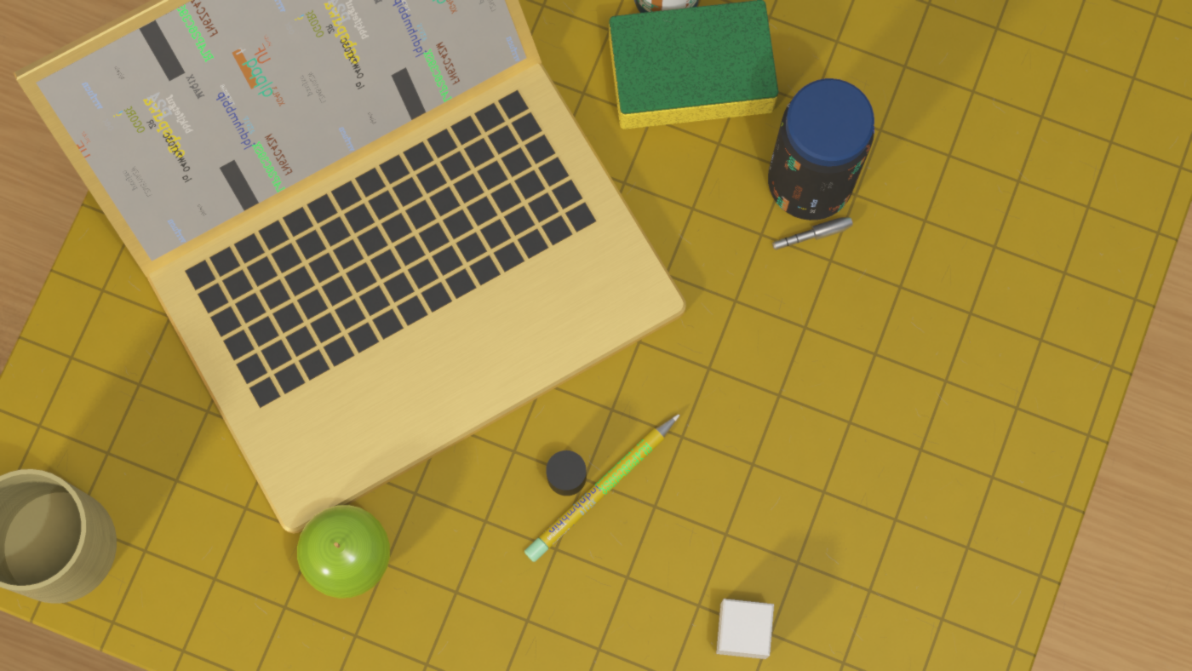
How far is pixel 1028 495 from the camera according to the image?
1.340m

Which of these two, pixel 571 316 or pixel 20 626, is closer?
pixel 571 316

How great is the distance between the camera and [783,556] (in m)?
1.331

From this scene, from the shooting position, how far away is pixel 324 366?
134.9 cm

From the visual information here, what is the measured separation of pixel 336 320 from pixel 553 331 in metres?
0.149

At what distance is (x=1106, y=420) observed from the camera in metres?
1.352

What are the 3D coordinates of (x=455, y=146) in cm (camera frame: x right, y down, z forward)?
(-9.8, -13.2, 138.5)

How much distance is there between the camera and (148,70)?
125.9 cm

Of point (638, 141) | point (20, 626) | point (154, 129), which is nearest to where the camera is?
point (154, 129)

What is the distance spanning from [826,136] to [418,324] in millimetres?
308

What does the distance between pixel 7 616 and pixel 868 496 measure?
100.7 centimetres

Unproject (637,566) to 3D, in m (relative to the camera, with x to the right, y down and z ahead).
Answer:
(0.028, 0.155, 1.330)

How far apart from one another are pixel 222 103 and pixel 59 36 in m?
0.888

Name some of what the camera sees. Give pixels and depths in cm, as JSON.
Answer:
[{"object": "block", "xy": [745, 628], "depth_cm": 128.7}, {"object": "plug", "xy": [816, 232], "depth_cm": 137.3}]

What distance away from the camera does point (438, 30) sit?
4.401ft

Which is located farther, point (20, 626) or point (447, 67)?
point (20, 626)

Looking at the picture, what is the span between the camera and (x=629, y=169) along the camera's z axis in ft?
4.574

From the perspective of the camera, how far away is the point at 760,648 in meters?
1.284
